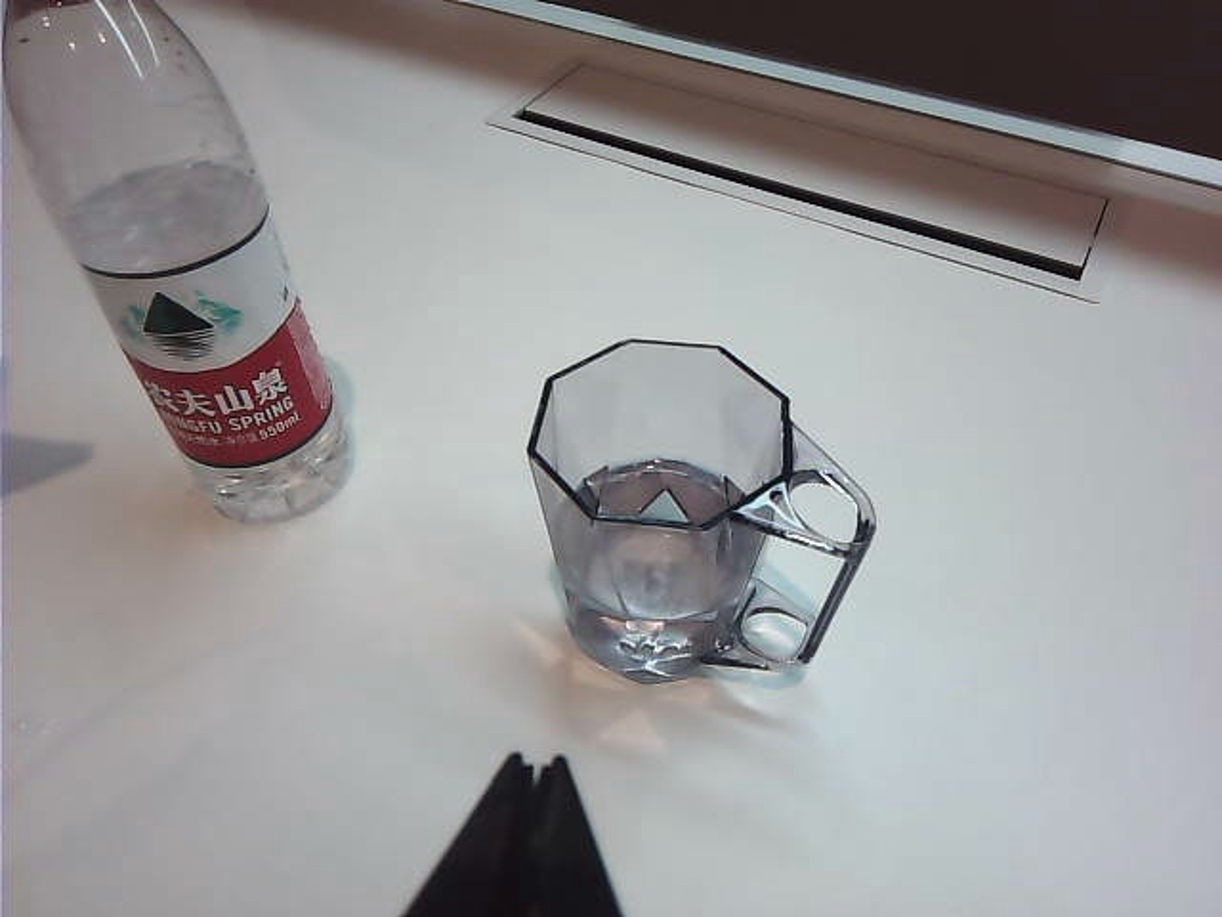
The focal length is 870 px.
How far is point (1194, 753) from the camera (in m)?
0.29
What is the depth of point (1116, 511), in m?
0.37
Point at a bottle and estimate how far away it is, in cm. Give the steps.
Position in the image: (142, 167)
Endpoints: (93, 288), (266, 202)
Span in pixels = √((266 - 93)² + (288 - 202)²) = 193 px
Actual span ≈ 5.9 cm
Depth = focal length × actual span / span in pixels = 870 × 5.9 / 193 = 26.6 cm
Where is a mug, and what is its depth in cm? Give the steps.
Position in the image: (669, 457)
Endpoints: (668, 342), (743, 666)
Span in pixels = √((743 - 668)² + (666 - 342)²) = 333 px
Actual span ≈ 11.9 cm
Depth = focal length × actual span / span in pixels = 870 × 11.9 / 333 = 31.1 cm
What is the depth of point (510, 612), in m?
0.33
